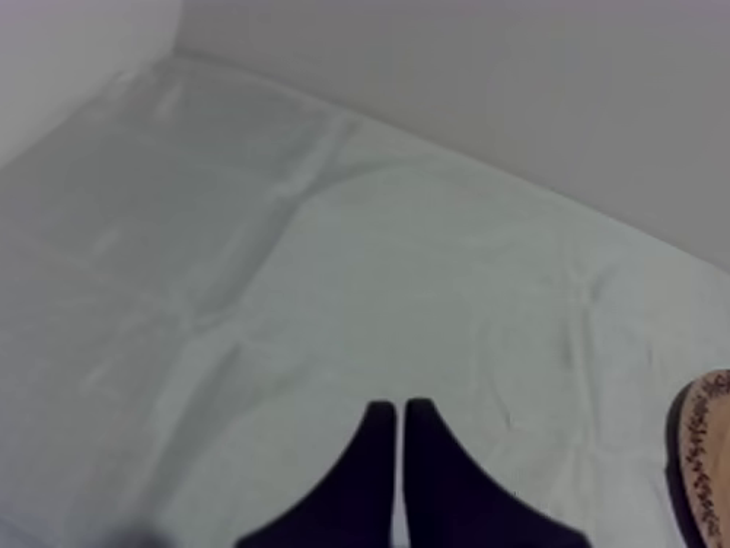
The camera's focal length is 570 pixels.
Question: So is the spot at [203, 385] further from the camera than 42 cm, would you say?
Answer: no

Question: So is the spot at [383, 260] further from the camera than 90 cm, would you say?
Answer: no

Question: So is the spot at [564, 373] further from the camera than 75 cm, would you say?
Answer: no

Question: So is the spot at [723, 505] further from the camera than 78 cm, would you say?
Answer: no

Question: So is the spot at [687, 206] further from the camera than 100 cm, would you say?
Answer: no

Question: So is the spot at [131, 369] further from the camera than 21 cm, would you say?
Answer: yes

